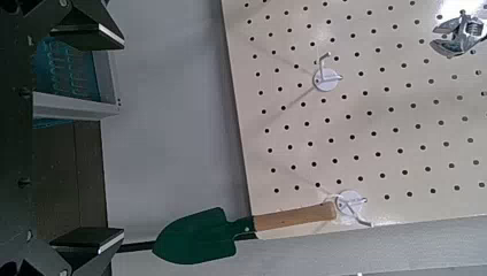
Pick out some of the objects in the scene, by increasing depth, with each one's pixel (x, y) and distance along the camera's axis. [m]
1. white pegboard hook: [349, 202]; 0.334 m
2. beige pegboard: [333, 96]; 0.353 m
3. white pegboard hook: [325, 79]; 0.356 m

